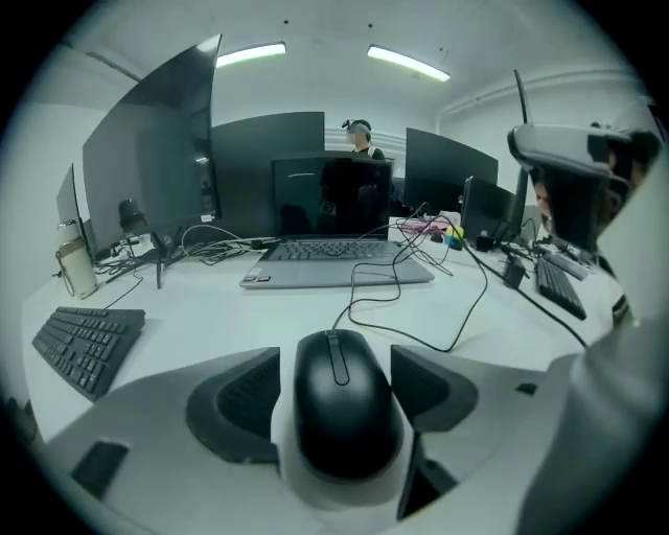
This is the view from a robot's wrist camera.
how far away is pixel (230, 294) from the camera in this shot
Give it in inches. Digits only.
8.4

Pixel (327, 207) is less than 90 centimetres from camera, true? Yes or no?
yes

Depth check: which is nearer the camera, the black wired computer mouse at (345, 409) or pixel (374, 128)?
black wired computer mouse at (345, 409)

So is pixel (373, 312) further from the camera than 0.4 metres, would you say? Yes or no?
no

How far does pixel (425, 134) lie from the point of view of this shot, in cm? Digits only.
52.4

